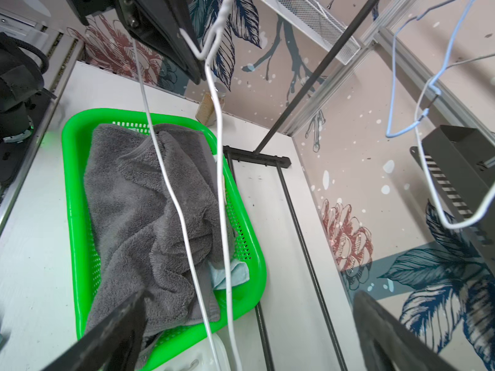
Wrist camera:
> how do i move the hand so it points straight at the green basket near x=178, y=338, left/right and up/down
Round it.
9 centimeters to the left; 19 centimeters down
> how much do we shift the wrist sideways to center the fingers on the grey towel near x=137, y=227
Round it.
16 centimeters to the left
> Where does the light blue towel near x=240, y=271 sit laterally compared with the fingertips? Round it.
2 centimeters to the left
